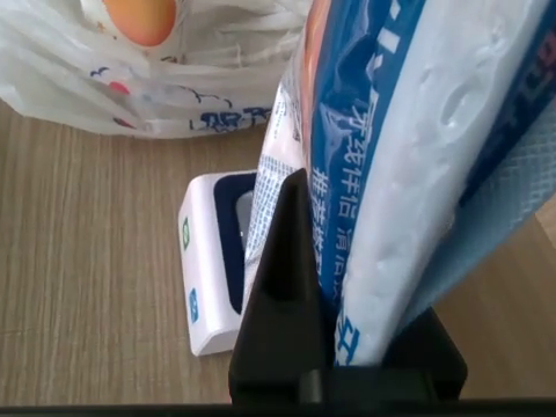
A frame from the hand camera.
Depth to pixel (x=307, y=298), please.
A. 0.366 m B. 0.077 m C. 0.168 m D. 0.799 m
B. 0.077 m
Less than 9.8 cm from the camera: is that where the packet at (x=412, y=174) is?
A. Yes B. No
A. Yes
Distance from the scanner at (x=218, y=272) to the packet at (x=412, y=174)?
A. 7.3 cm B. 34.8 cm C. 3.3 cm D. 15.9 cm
D. 15.9 cm
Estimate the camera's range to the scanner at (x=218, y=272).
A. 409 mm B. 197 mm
B. 197 mm
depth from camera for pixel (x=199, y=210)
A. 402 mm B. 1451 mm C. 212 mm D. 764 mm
C. 212 mm
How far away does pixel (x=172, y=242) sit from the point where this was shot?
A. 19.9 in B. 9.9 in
B. 9.9 in
